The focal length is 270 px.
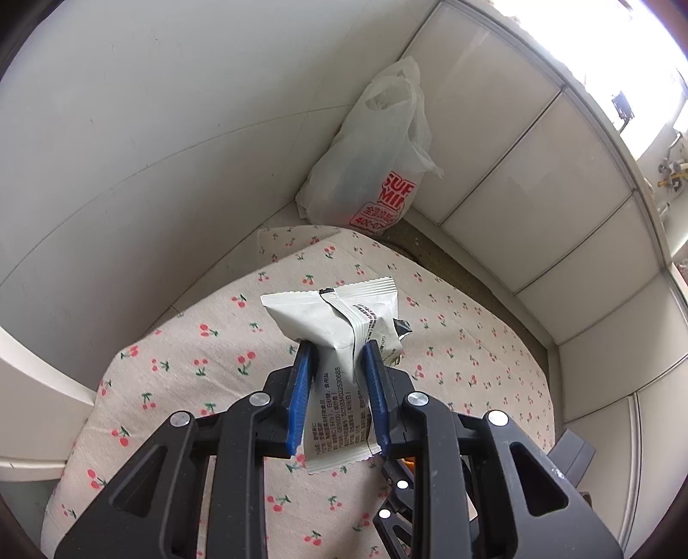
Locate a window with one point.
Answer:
(623, 64)

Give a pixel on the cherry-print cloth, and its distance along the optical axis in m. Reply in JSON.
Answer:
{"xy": [193, 344], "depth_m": 0.168}

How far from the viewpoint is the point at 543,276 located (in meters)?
0.728

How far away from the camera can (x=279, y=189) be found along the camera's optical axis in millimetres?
542

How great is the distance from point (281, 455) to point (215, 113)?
0.306 metres

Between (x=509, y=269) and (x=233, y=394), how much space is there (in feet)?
3.019

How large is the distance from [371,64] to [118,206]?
547mm

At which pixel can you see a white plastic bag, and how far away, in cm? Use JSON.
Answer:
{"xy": [369, 150], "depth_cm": 52.8}

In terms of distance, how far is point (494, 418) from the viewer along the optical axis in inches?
2.41

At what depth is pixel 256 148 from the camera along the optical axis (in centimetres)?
34.7

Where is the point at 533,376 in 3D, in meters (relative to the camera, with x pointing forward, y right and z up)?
(0.334, 0.323, -0.152)

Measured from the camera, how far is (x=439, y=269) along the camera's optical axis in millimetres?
813

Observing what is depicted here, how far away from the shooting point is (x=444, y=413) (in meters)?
0.066

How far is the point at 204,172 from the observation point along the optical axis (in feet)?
0.910

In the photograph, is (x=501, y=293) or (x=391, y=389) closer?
(x=391, y=389)

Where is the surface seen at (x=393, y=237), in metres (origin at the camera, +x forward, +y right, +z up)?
(0.801, 0.168, 0.147)

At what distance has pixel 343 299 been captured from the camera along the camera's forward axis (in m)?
0.127

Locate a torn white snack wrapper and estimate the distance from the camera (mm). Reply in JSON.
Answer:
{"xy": [339, 316], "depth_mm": 116}

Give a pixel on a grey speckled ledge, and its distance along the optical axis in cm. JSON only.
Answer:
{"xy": [434, 254], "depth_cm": 85.4}

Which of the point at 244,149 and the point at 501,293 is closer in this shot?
the point at 244,149

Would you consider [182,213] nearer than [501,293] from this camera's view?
Yes

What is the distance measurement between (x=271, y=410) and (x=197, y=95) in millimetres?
269
